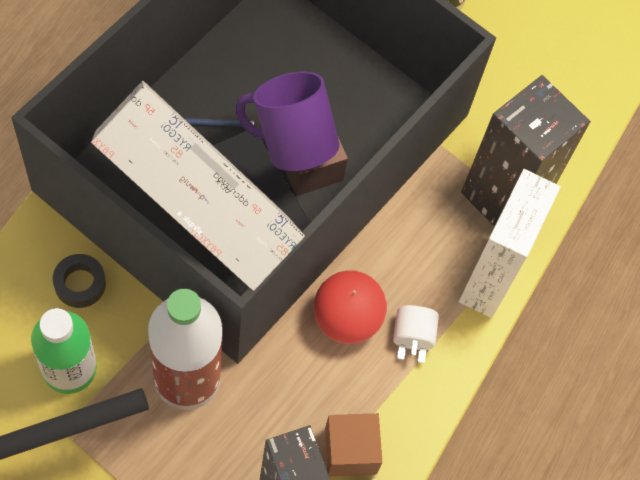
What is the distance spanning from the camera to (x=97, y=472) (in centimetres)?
137.2

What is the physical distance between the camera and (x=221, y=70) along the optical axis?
5.114ft

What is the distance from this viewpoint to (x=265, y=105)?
4.523ft

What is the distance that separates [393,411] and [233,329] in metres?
0.203

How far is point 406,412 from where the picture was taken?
4.664 ft

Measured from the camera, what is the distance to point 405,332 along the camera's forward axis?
141.6 cm

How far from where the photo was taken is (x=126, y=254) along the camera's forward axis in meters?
1.409

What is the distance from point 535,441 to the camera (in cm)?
210.2

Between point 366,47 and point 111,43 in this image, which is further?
point 366,47

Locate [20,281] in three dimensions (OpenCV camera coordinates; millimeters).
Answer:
(-319, 44, 1446)

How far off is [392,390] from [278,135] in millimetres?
293

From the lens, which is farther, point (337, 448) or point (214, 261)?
point (214, 261)

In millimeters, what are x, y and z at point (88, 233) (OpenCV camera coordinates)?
(-248, -7, 1452)

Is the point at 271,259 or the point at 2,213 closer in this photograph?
the point at 271,259

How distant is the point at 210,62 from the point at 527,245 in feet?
1.515

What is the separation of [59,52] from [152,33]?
902mm

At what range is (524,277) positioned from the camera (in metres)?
1.492

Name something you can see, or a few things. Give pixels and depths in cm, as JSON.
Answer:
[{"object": "bottle", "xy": [64, 351], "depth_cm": 130.5}, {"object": "mug", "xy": [293, 125], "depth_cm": 137.8}]
